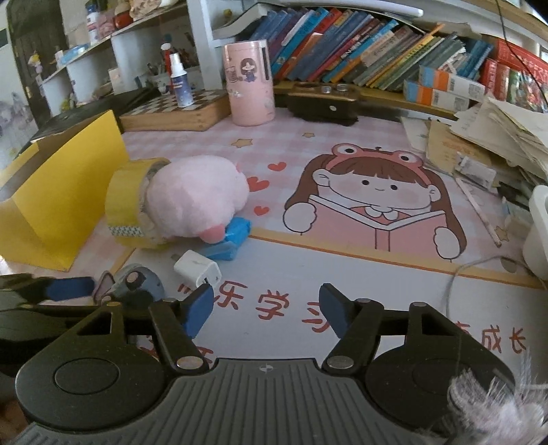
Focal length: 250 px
- Depth check: is the point at column 82, row 166 in front of the charger at column 198, row 269 from the camera's point of view? Answer yes or no.
- no
- i need the depth for the point at column 143, row 242
- 8.5 inches
- I need to know: is the point at column 137, row 148 over 24 inches from the camera? Answer yes or no.
- no
- Now find how far the charger at column 198, row 269 is from the point at column 438, row 378.
- 7.0 inches
- depth check: the point at column 438, row 378 vs the point at column 420, row 104, which is farther
- the point at column 420, row 104
- How far is the point at column 357, row 55 from me, looking through this camera?
- 17.2 inches
- What is the depth value of the point at column 383, row 137?
- 14.8 inches
